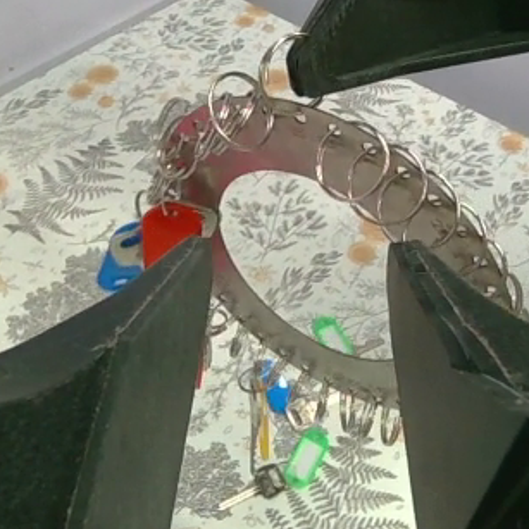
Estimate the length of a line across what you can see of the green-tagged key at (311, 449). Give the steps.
Real size ≈ 4.8 cm
Edges: (293, 486), (322, 429)
Apparent size = sqrt((322 - 293)^2 + (486 - 429)^2) = 64 px
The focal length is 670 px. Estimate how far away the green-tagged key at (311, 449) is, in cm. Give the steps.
Depth = focal length * real size / apparent size = 670 * 4.8 / 64 = 50.2 cm
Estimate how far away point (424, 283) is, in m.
0.114
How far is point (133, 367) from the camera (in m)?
0.085
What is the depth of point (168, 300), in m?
0.105
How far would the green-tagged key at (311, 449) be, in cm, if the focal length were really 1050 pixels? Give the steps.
Depth = focal length * real size / apparent size = 1050 * 4.8 / 64 = 78.8 cm
